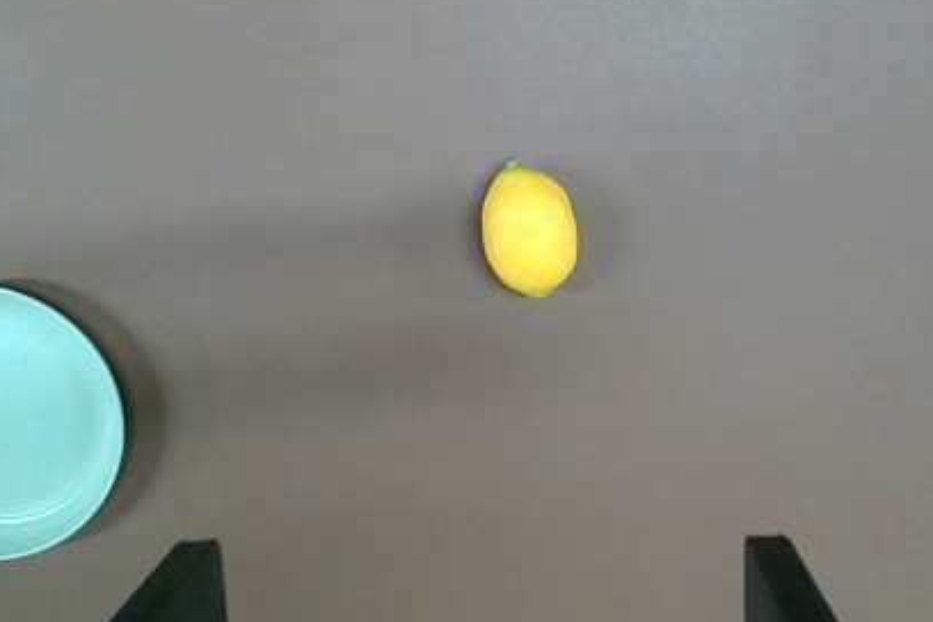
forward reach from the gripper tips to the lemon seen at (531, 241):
395 mm
